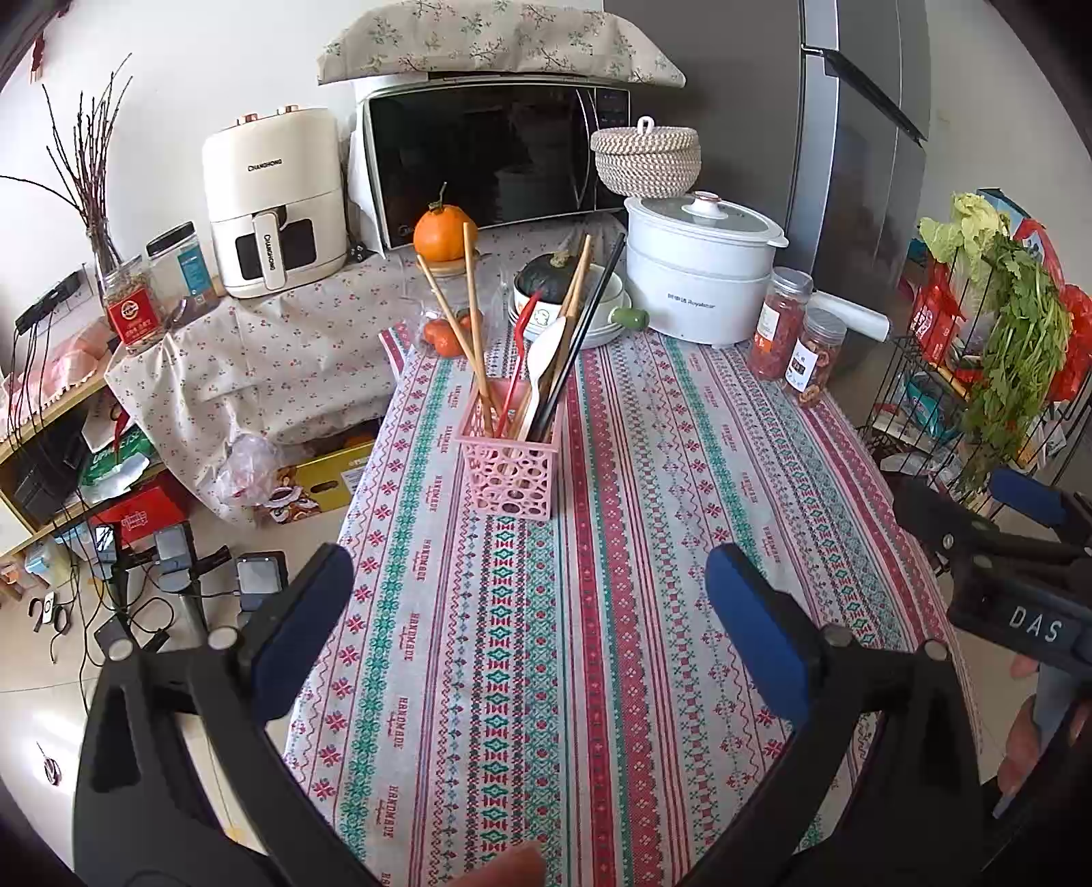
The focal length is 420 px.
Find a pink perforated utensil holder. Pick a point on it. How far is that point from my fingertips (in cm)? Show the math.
Where the fingertips would meet: pixel (526, 538), depth ≈ 13.1 cm
Pink perforated utensil holder: pixel (510, 475), depth ≈ 32.5 cm
Forward = object depth − fingertip depth = 32.5 − 13.1 = 19.4 cm
Right of the fingertips ≈ -1.3 cm
Down from the fingertips ≈ 0.1 cm
Straight-line distance = √(forward² + right² + down²) = √(19.4² + (-1.3)² + 0.1²) = 19.4 cm
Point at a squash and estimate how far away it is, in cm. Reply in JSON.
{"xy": [437, 232], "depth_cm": 45.2}
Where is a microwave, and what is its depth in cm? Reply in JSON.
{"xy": [506, 140], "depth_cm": 52.8}
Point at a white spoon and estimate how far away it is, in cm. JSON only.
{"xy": [544, 349], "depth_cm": 30.1}
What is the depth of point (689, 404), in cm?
46.6
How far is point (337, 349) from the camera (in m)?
0.626
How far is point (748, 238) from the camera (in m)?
0.419
